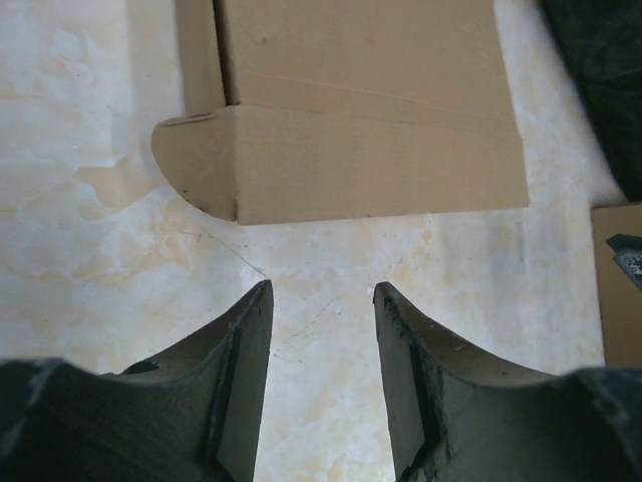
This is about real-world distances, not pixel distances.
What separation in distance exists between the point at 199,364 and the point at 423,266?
31.0 centimetres

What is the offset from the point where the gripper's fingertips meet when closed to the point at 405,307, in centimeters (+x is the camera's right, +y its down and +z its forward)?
(2.2, 0.0, -3.6)

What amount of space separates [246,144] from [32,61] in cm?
12.8

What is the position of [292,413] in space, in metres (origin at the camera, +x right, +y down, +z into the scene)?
(-0.024, 0.123, 0.279)

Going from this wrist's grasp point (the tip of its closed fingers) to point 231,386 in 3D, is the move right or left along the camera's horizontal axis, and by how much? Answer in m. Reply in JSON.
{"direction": "left", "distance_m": 0.021}

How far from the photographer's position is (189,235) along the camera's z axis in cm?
24.6

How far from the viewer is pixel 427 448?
0.07 meters

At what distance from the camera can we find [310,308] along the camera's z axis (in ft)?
0.96

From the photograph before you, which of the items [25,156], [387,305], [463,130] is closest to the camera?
[387,305]

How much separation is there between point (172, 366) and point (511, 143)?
328mm

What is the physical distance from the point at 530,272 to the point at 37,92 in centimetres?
48.6

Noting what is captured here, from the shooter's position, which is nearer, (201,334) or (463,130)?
(201,334)

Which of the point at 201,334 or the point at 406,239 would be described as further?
the point at 406,239

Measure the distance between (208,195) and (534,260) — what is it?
16.30 inches

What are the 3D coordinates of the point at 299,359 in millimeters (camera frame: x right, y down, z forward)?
(-19, 86, 285)

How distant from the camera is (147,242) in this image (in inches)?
9.16

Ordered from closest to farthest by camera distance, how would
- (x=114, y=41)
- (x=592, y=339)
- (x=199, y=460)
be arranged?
(x=199, y=460), (x=114, y=41), (x=592, y=339)

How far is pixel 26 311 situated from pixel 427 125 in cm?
26.5

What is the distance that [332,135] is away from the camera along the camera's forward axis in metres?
0.22

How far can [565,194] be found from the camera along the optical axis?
0.52 m

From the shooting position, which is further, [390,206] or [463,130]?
[463,130]

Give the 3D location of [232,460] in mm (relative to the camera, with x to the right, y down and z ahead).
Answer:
(-21, 48, 85)

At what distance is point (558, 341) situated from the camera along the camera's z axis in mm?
490

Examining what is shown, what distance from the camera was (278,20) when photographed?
8.34 inches

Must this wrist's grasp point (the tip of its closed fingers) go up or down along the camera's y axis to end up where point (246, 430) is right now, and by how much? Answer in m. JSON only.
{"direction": "down", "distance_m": 0.029}

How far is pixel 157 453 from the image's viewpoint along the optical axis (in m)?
0.06

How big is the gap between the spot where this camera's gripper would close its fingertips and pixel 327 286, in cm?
15.4
